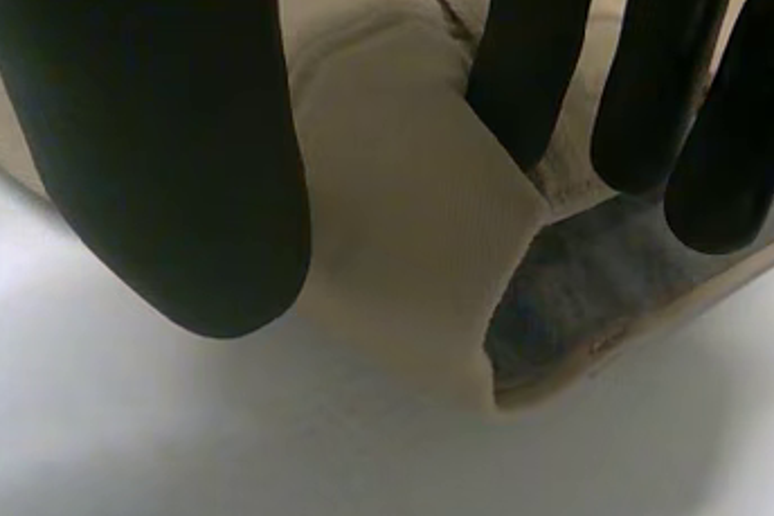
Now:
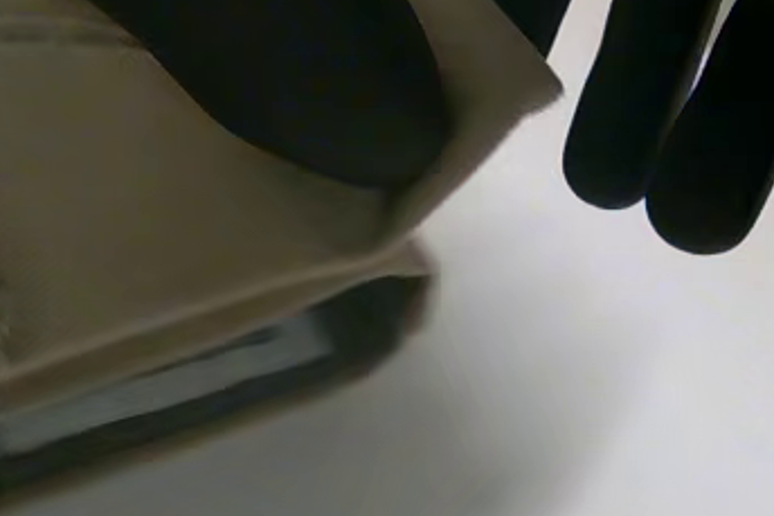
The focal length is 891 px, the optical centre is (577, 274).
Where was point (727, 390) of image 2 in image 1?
out of view
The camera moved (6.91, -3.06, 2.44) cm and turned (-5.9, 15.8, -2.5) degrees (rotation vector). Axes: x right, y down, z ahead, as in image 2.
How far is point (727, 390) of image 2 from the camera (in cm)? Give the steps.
Match in image 1: out of view, so can't triangulate
Depth ≈ 41.7 cm
